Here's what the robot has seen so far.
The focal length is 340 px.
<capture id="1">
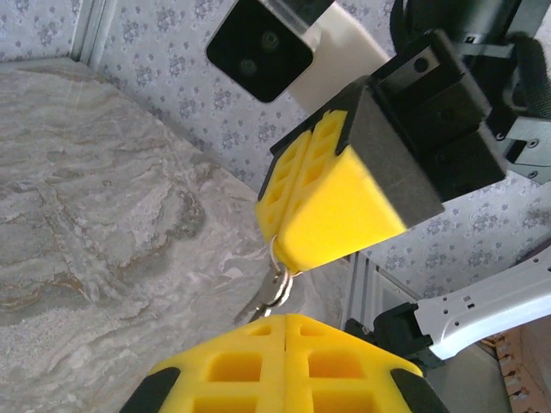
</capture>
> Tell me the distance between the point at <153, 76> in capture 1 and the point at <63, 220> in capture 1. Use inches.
Approx. 16.8 inches
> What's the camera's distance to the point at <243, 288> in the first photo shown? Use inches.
Approx. 20.2 inches
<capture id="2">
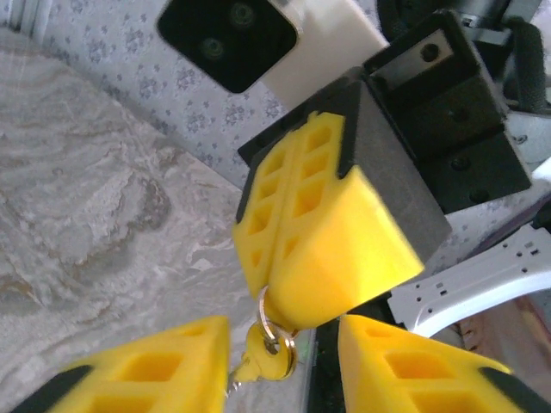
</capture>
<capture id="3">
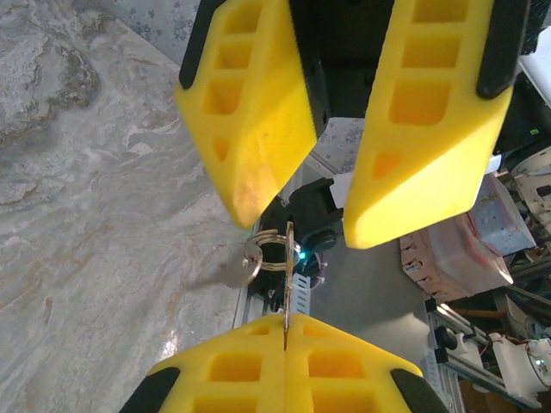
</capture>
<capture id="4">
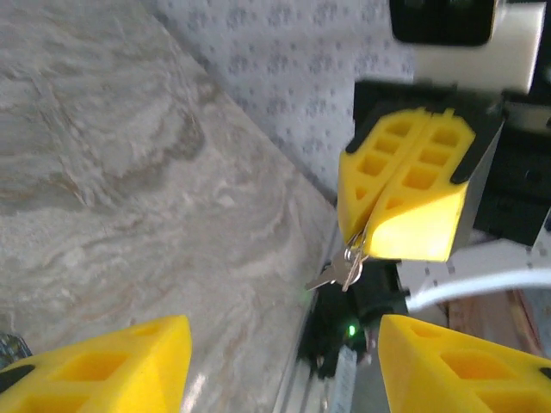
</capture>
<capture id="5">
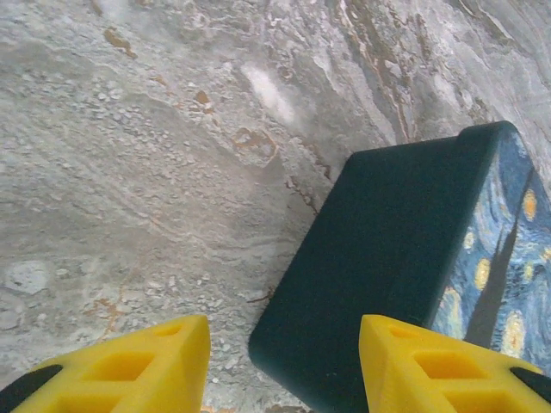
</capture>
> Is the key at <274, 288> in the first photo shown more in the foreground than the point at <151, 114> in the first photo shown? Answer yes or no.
Yes
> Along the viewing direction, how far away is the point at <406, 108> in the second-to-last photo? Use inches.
Approx. 5.9 inches
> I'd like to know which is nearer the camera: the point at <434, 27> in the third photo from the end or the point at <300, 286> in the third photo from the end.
The point at <434, 27> in the third photo from the end
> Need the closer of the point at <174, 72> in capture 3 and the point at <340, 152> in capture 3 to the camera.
The point at <174, 72> in capture 3
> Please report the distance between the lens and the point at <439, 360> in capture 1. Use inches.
Approx. 16.1 inches
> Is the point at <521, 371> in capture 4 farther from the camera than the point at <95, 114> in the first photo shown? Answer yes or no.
No
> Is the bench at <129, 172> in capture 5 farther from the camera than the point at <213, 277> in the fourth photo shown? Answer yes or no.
No
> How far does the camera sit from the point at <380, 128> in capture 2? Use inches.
Approx. 4.0 inches
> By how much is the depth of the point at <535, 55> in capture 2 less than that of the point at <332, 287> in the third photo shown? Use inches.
17.2 inches
